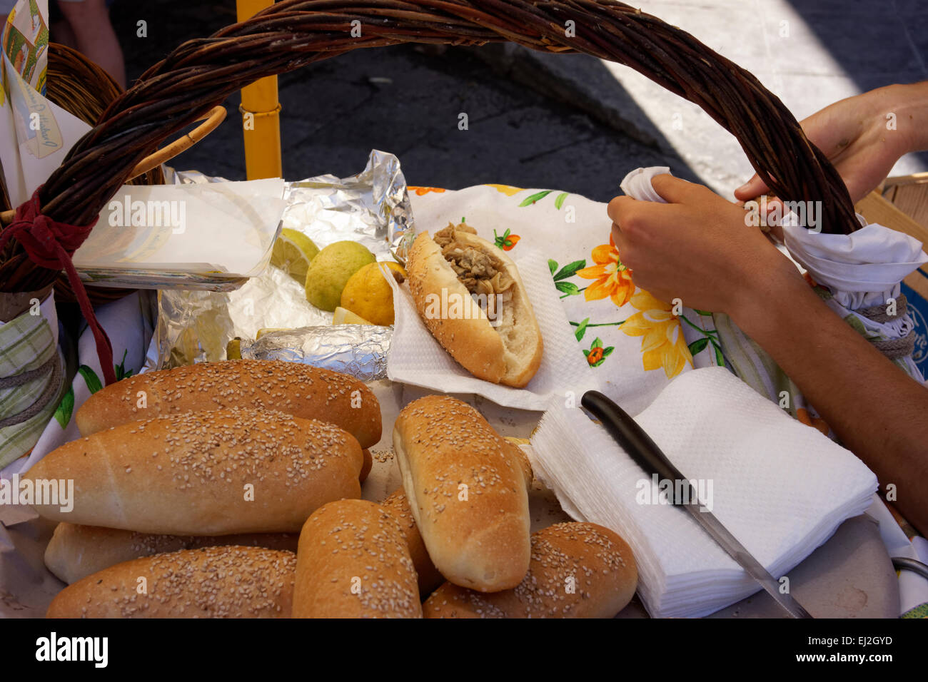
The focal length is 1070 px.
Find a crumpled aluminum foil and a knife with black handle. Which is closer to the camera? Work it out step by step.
Crumpled aluminum foil: at (273, 289), depth ≈ 80.4 cm
Knife with black handle: at (687, 502), depth ≈ 57.6 cm
Comparison: 57.6 < 80.4
Closer to the camera: knife with black handle
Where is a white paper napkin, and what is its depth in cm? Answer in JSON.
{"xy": [720, 454], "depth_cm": 61.2}
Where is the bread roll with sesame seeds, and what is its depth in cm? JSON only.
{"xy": [204, 472], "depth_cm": 53.2}
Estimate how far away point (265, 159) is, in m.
0.894
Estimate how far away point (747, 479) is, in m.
0.595
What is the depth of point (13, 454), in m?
0.596
